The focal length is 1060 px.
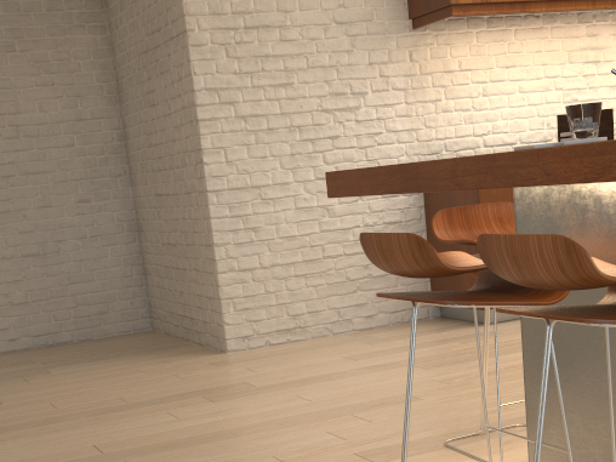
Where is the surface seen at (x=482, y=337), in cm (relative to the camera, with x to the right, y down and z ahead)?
(91, 55, 554)

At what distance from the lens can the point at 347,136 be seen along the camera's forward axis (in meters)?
6.20

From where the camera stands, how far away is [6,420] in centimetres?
467

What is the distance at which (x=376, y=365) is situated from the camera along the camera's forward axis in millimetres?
5054

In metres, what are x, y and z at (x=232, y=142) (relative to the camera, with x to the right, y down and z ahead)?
(-0.41, -0.46, 5.93)

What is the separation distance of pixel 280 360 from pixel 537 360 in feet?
8.91

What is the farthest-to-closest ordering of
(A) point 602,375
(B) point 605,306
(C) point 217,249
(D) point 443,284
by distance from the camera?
1. (D) point 443,284
2. (C) point 217,249
3. (A) point 602,375
4. (B) point 605,306

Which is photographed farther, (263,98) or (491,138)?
(491,138)

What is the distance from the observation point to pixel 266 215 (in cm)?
601

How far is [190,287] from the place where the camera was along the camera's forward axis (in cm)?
638

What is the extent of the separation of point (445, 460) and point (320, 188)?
3.05 metres

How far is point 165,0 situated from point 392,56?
1292 millimetres

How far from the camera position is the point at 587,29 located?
6.85m

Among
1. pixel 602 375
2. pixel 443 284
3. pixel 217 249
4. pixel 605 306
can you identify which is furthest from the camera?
pixel 443 284

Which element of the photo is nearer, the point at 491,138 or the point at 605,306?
the point at 605,306

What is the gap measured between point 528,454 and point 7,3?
4.98 m

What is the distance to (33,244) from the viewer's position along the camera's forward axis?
23.0ft

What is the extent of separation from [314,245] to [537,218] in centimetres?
332

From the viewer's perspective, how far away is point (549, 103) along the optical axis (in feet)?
22.1

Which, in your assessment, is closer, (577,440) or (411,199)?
(577,440)

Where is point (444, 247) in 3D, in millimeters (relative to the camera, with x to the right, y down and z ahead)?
(792, 103, 6242)

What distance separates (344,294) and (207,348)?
0.86 metres

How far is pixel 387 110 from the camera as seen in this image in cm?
630
